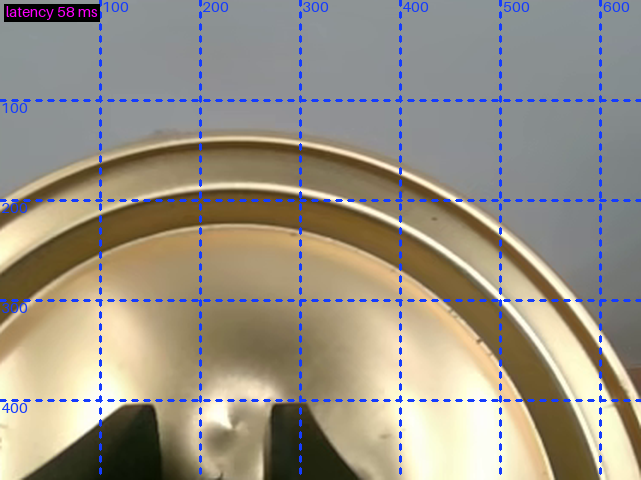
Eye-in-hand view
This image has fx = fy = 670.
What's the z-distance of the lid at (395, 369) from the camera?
I'd estimate 144 millimeters.
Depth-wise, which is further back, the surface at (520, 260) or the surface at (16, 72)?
The surface at (16, 72) sits farther back.
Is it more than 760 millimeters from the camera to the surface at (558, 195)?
no
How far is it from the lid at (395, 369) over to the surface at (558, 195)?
I'd say 281 millimeters.
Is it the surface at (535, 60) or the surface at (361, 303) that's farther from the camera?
The more distant is the surface at (535, 60).
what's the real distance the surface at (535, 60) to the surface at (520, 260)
Estimated: 210 millimeters.
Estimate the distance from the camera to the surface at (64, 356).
Its depth is about 144 millimeters.
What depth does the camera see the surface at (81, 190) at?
Roughly 146 millimeters from the viewpoint.
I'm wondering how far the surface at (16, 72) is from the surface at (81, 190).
Looks like 205 millimeters.
